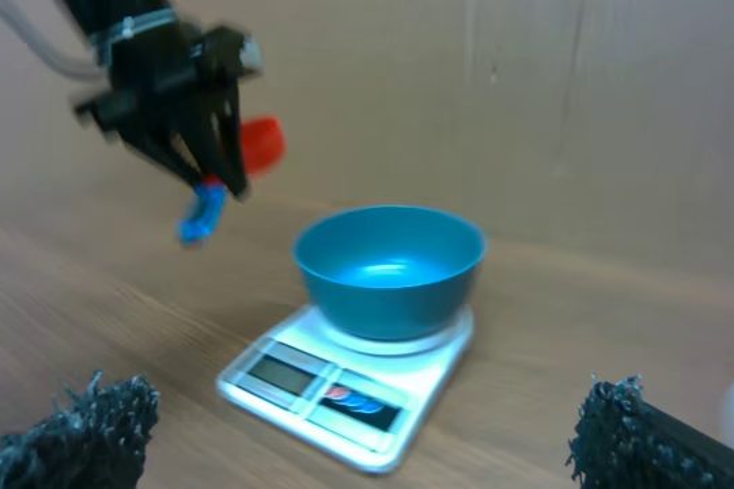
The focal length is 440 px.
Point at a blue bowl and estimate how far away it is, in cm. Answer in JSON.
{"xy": [389, 257], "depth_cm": 46.7}
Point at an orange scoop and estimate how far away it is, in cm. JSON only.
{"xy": [261, 136], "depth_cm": 35.6}
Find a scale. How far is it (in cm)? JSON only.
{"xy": [337, 386], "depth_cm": 34.3}
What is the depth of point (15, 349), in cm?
43.4
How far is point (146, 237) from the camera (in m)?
0.69
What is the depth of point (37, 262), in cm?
61.9
